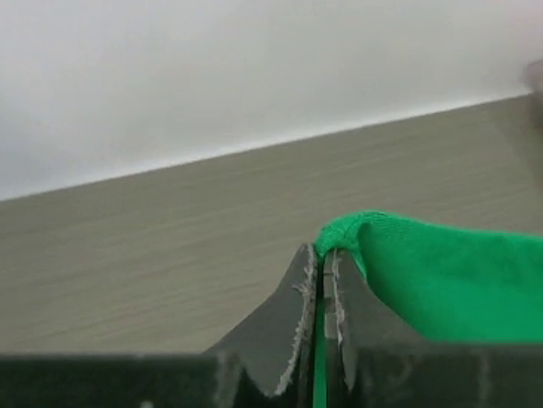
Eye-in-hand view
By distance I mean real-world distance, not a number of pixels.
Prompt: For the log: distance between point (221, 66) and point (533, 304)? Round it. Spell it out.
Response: Sixty-nine centimetres

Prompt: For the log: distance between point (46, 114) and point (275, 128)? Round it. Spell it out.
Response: Thirty-two centimetres

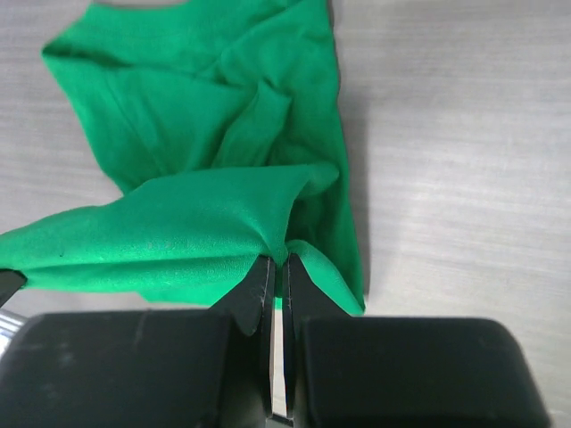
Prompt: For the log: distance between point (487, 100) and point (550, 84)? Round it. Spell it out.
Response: Three centimetres

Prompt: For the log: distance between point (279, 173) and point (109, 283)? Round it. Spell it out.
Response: Twelve centimetres

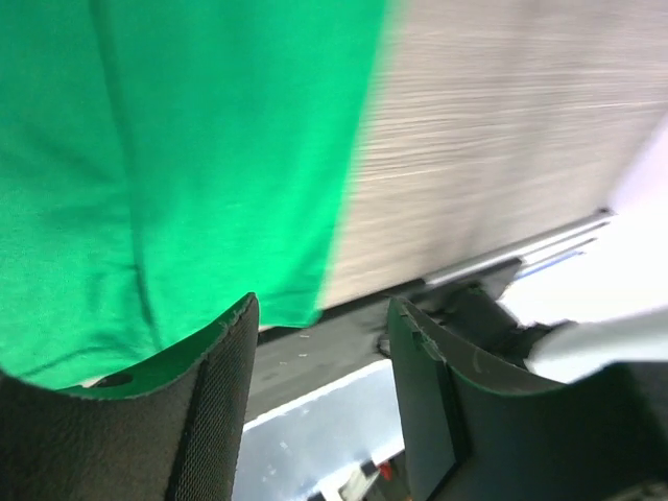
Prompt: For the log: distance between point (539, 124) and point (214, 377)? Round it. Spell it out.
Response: Thirty-three centimetres

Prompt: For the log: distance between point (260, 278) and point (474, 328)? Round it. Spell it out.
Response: Twenty-four centimetres

